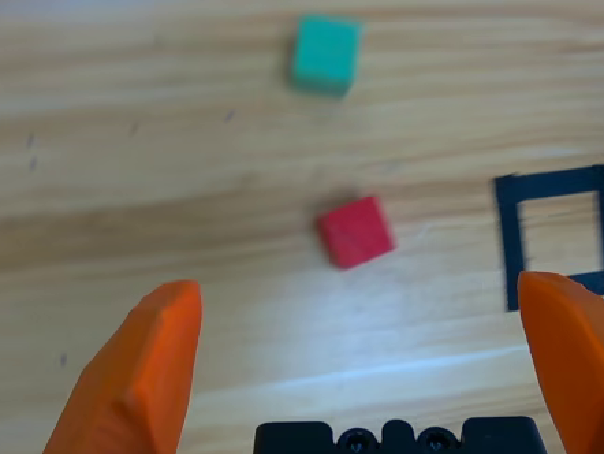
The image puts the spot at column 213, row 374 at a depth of 0.383 m.
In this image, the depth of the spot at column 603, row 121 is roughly 0.411 m.
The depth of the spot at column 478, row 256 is 0.400 m.
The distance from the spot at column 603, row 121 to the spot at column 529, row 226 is 0.102 m.
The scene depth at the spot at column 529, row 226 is 0.404 m.
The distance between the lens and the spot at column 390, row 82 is 0.401 m.
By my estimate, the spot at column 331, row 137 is 0.396 m from the camera.
